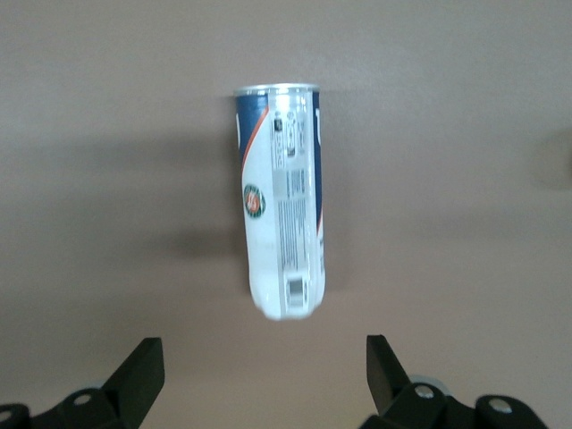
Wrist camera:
Between the can near x=281, y=197 and the spot at x=61, y=370, what's the distance?
35.2 cm.
Between the spot at x=35, y=301 and the spot at x=71, y=197, what's the distance?
13.3 cm.
Between the spot at x=442, y=35 and the spot at x=119, y=404, what's the distance?
37.0 cm.
Between the spot at x=343, y=304 and the spot at x=152, y=164, what's the distance?
25.7 cm.
How far does the can near x=281, y=197 lie from the point of view of this shot?
29.6 cm.
